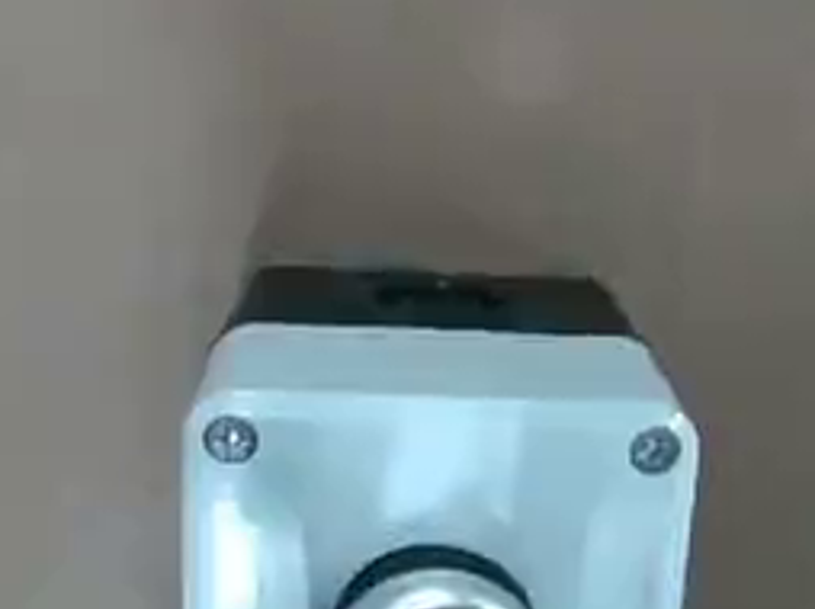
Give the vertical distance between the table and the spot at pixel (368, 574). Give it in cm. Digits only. 7.0
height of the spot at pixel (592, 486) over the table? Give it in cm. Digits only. 6.7
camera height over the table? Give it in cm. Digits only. 22.1
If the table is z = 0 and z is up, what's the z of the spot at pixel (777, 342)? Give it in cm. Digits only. 0.0
